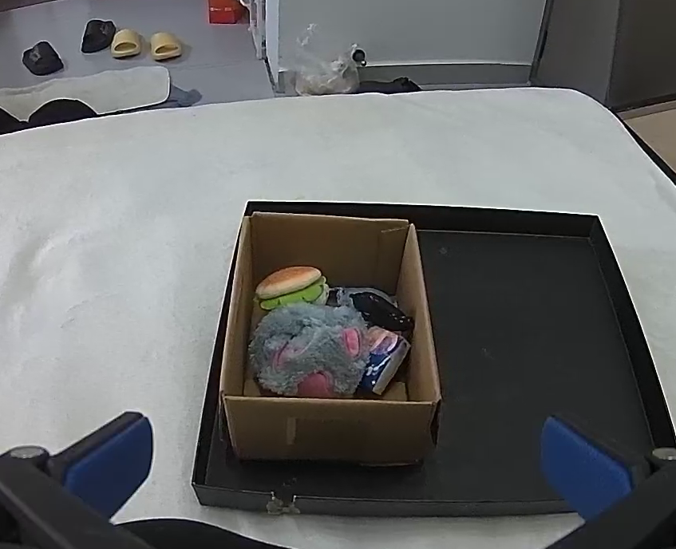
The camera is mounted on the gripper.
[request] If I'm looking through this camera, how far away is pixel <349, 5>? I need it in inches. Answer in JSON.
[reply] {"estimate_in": 62.0}
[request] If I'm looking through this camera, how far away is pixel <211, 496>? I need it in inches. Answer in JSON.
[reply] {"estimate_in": 15.3}
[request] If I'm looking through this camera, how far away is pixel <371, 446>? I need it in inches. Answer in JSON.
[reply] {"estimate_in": 15.7}
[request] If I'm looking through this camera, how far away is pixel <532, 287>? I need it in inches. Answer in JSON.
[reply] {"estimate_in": 22.4}
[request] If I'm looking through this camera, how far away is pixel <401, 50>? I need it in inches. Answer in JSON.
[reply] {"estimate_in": 67.2}
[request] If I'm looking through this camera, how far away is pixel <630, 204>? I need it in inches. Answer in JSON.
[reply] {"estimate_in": 26.7}
